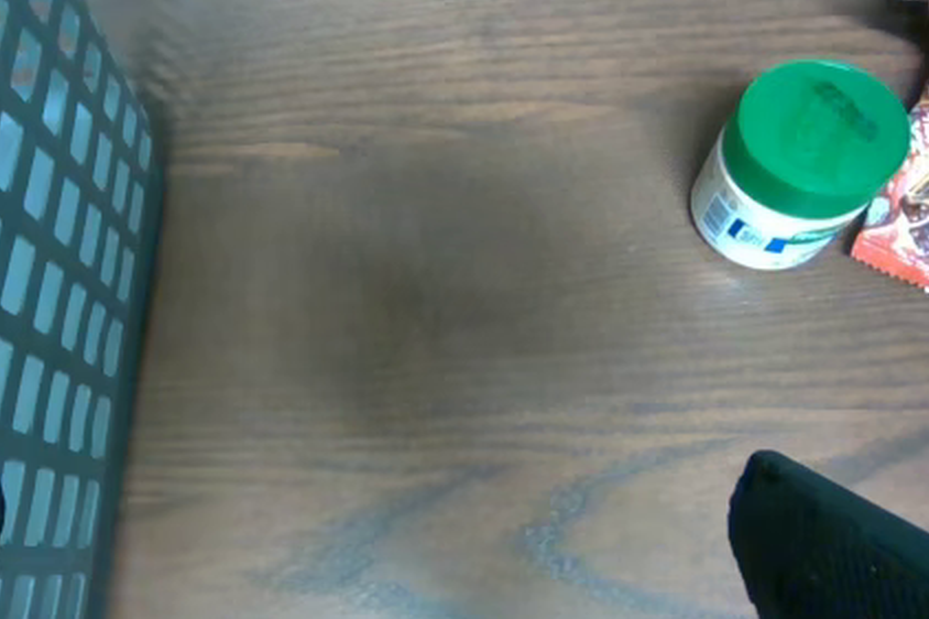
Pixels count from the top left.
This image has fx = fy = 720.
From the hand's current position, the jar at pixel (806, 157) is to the right.
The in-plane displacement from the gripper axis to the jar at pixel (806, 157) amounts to 6.8 inches right and 1.0 inches down.
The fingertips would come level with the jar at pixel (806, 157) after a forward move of 7.9 inches.
